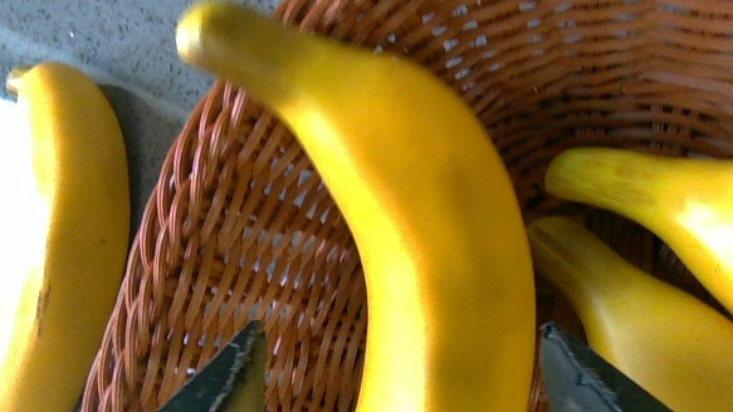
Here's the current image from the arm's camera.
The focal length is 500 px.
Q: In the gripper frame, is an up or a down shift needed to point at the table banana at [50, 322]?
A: Down.
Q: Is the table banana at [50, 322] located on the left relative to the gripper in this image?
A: Yes.
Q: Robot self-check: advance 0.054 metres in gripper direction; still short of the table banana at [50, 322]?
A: Yes.
